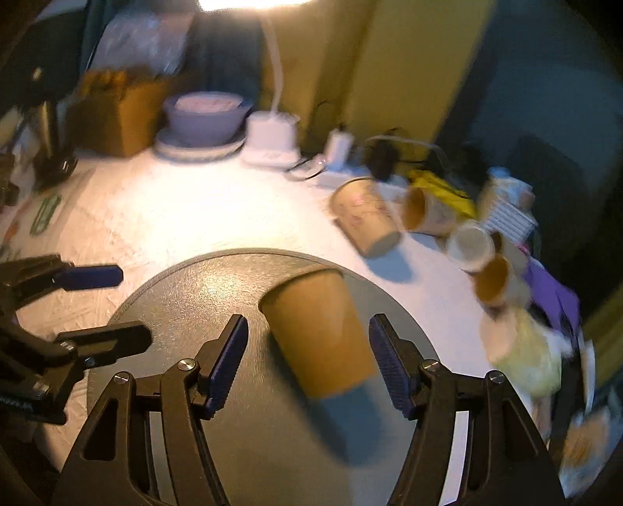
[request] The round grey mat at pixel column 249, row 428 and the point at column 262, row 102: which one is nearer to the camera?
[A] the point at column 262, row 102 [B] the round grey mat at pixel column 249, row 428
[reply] [B] the round grey mat at pixel column 249, row 428
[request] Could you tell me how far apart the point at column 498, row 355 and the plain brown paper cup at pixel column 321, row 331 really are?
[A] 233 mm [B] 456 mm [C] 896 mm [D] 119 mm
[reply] [A] 233 mm
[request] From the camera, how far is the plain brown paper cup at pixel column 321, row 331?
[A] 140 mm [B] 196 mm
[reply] [A] 140 mm
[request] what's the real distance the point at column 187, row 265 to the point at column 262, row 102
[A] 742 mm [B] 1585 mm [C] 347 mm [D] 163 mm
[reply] [C] 347 mm
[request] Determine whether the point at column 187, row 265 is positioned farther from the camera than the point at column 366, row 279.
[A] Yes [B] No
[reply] [B] No
